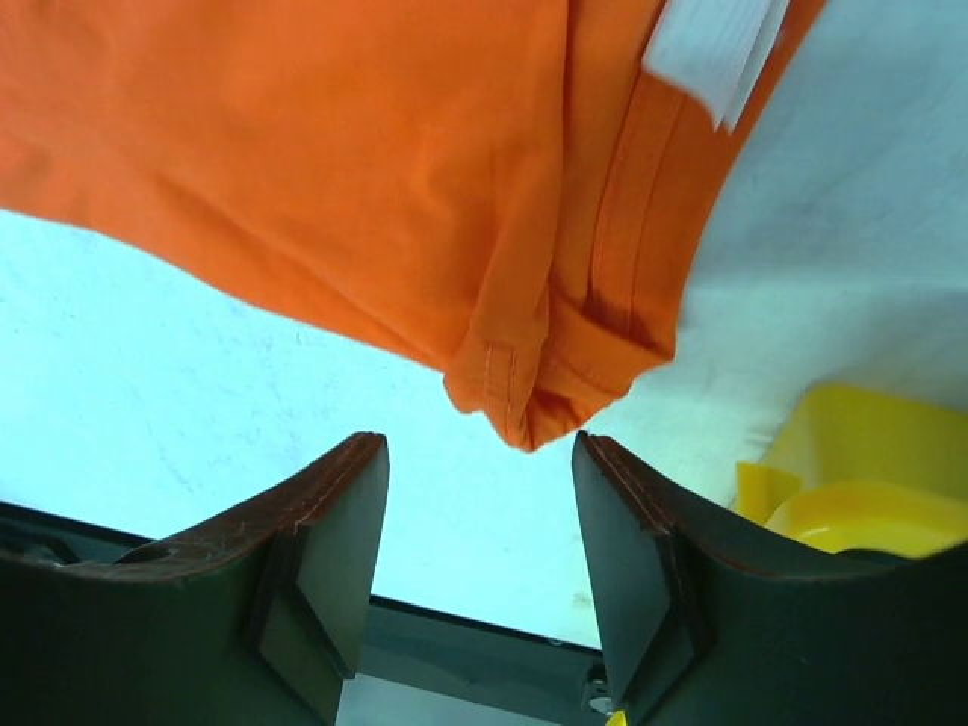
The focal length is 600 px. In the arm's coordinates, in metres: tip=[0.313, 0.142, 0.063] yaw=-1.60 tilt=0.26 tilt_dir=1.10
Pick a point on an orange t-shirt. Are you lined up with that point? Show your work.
Orange t-shirt: at (462, 188)
Where the gripper would land: (496, 352)
Error right in the picture ≈ -0.013 m
Error up in the picture ≈ 0.043 m
Picture right, in the arm's axes = (cos(yaw), sin(yaw)) = (cos(-1.60), sin(-1.60)) = (-0.029, -1.000)
Picture up, in the arm's axes = (-sin(yaw), cos(yaw)) = (1.000, -0.029)
Move = error right × picture right + error up × picture up = -0.013 × (-0.029, -1.000) + 0.043 × (1.000, -0.029) = (0.043, 0.012) m
Goal = tip + move = (0.313, 0.142) + (0.043, 0.012) = (0.356, 0.154) m
Distance to move = √(0.043² + 0.012²) = 0.045 m
Lined up (within 0.02 m)? 0.045 ≥ 0.02, so no
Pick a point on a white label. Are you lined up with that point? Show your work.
White label: at (711, 46)
Where the gripper would land: (496, 352)
Error right in the picture ≈ 0.041 m
Error up in the picture ≈ 0.078 m
Picture right, in the arm's axes = (cos(yaw), sin(yaw)) = (cos(-1.60), sin(-1.60)) = (-0.029, -1.000)
Picture up, in the arm's axes = (-sin(yaw), cos(yaw)) = (1.000, -0.029)
Move = error right × picture right + error up × picture up = 0.041 × (-0.029, -1.000) + 0.078 × (1.000, -0.029) = (0.077, -0.043) m
Goal = tip + move = (0.313, 0.142) + (0.077, -0.043) = (0.390, 0.099) m
Distance to move = √(0.077² + (-0.043)²) = 0.088 m
Lined up (within 0.02 m)? 0.088 ≥ 0.02, so no
